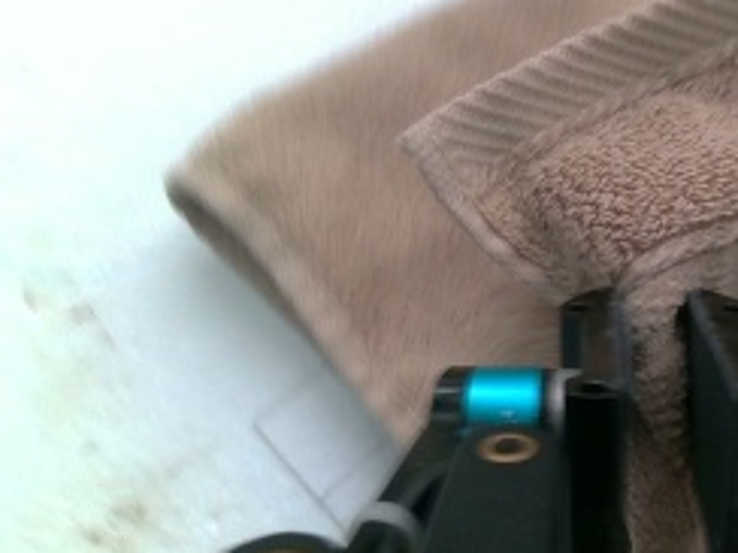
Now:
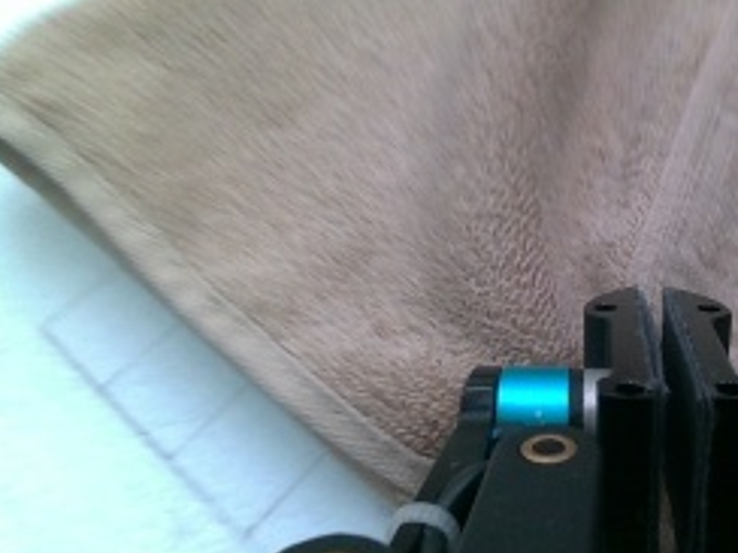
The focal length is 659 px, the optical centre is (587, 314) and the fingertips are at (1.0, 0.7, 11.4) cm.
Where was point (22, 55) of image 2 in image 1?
[236, 136]
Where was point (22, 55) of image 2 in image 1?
[236, 136]
